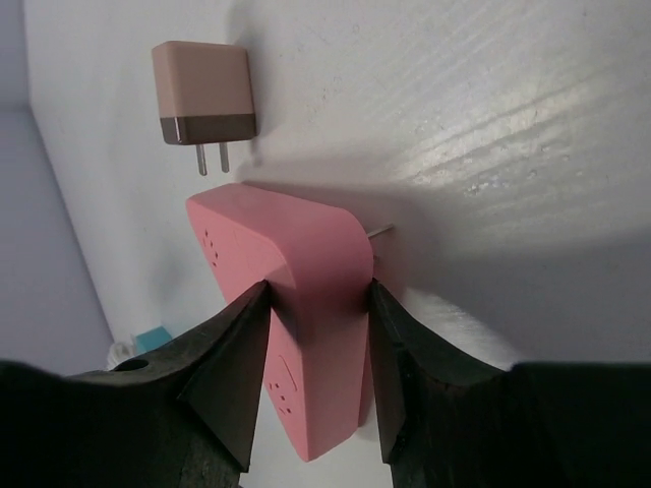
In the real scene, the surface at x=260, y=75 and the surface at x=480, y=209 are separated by 13 centimetres, point to point.
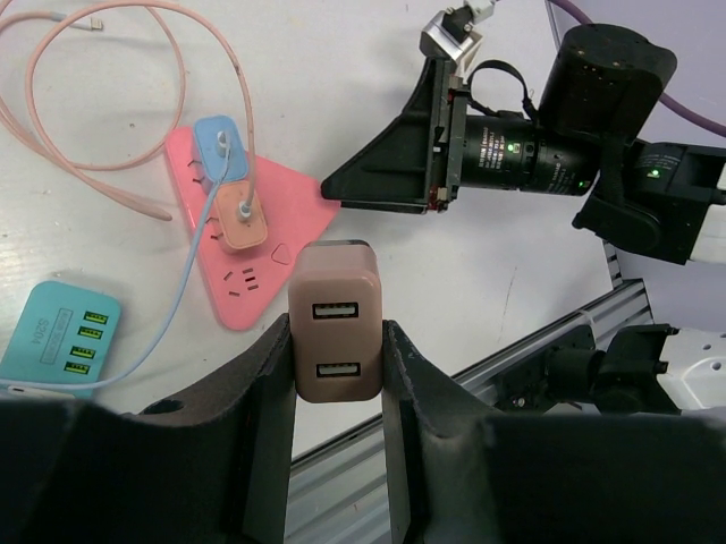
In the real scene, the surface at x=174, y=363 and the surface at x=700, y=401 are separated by 45 centimetres, point to point.
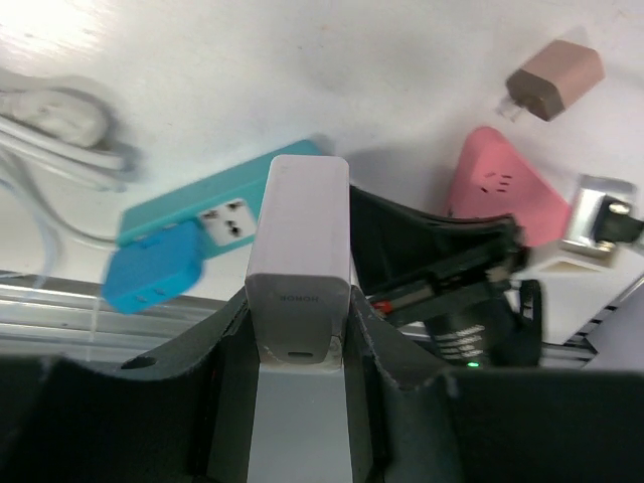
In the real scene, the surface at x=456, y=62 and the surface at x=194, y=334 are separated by 27 centimetres, point to point.
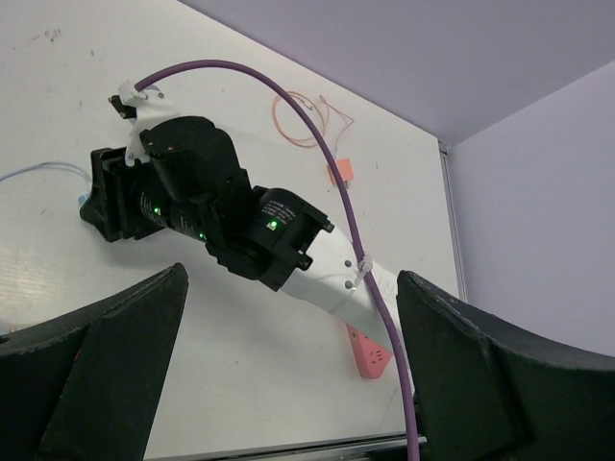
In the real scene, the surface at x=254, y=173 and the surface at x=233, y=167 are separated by 31 centimetres, point to point.
